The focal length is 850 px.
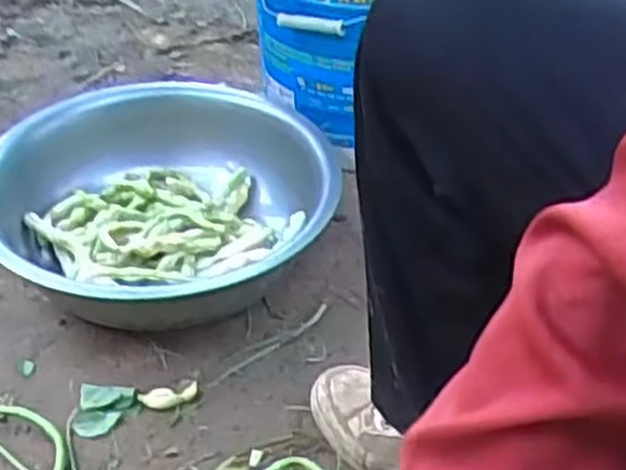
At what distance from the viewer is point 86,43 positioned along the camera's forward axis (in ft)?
3.95

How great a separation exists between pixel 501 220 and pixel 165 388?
0.41 metres

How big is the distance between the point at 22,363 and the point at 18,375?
13 mm

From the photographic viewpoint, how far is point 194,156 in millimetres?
976

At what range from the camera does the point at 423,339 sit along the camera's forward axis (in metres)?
0.53

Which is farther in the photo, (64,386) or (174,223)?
(174,223)

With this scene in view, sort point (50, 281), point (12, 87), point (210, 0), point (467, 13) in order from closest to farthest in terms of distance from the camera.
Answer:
point (467, 13)
point (50, 281)
point (12, 87)
point (210, 0)

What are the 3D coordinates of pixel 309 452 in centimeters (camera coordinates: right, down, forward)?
(-0.3, 18.2, 71.6)

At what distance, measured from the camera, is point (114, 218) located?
34.09 inches

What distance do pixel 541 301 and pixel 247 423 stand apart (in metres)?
0.48

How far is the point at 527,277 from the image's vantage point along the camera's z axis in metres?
0.32

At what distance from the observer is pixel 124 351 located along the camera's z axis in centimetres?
79.9

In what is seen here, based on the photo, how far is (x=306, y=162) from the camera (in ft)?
2.97

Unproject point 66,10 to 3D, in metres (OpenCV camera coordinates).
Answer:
(-0.366, -0.333, 1.269)

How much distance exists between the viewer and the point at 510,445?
30.3 centimetres

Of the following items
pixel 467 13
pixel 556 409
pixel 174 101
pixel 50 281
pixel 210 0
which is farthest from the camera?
pixel 210 0

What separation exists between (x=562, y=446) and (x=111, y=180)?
0.71 metres

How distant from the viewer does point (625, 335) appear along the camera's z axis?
0.984 feet

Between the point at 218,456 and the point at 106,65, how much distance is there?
65.1 centimetres

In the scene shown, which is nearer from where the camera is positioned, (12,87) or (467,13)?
(467,13)

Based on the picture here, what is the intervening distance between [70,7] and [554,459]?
1.15 meters

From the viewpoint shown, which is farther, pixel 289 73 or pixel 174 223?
pixel 289 73

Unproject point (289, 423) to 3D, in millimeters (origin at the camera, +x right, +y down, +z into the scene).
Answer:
(-21, 163, 740)
